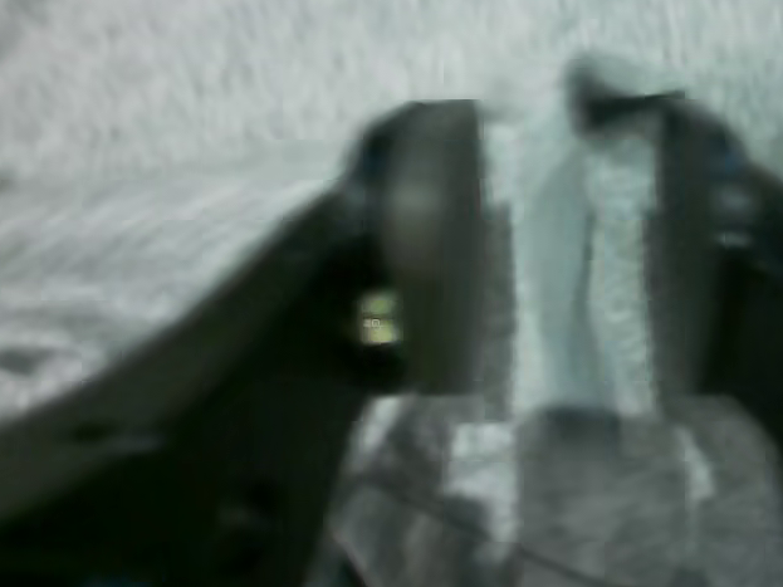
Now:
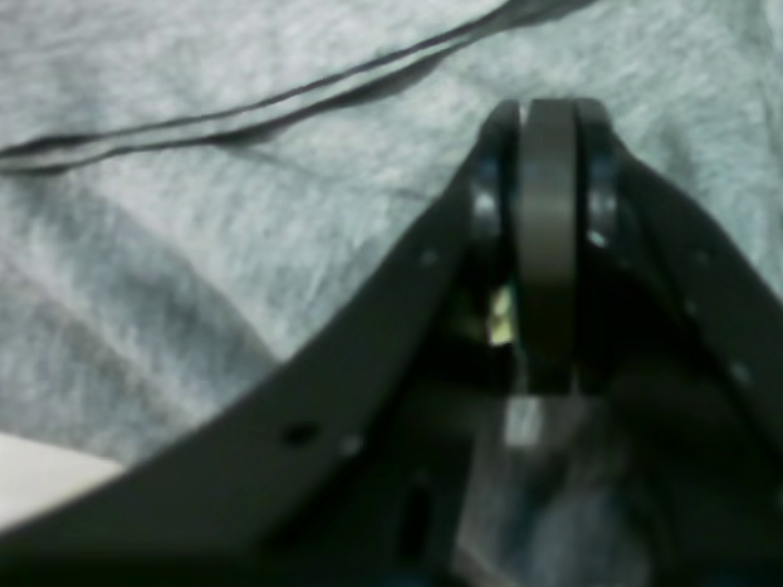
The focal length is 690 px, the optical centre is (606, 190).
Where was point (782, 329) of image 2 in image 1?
on the gripper
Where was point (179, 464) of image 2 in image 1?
on the gripper
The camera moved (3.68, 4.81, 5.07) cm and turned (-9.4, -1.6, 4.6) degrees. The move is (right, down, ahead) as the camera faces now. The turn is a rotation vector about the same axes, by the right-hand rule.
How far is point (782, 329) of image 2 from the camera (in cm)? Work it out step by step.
In image 1: it moves with the camera, so can't triangulate
Depth ≈ 7.2 cm
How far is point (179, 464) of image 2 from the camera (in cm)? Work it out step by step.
In image 1: it moves with the camera, so can't triangulate
Depth ≈ 5.4 cm
